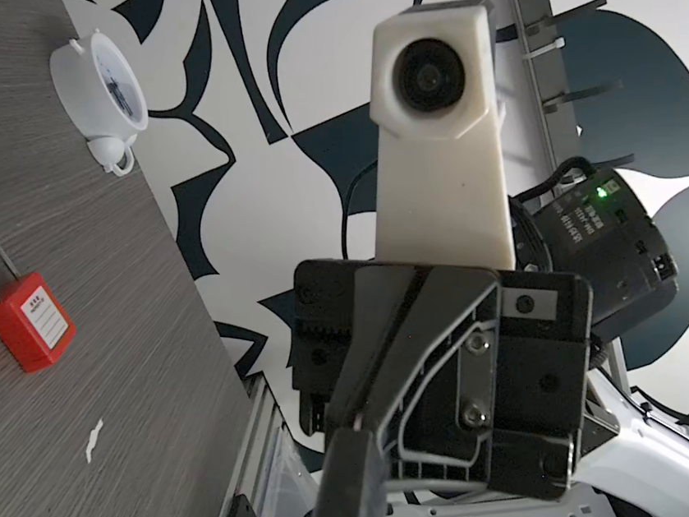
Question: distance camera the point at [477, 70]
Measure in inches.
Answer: 6.5in.

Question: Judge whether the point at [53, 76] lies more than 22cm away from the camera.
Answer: Yes.

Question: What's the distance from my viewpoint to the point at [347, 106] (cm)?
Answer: 64.9cm.

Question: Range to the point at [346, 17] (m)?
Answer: 0.625m.

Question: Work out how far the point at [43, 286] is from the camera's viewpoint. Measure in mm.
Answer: 342mm.

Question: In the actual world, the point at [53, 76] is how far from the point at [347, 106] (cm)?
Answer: 30.4cm.

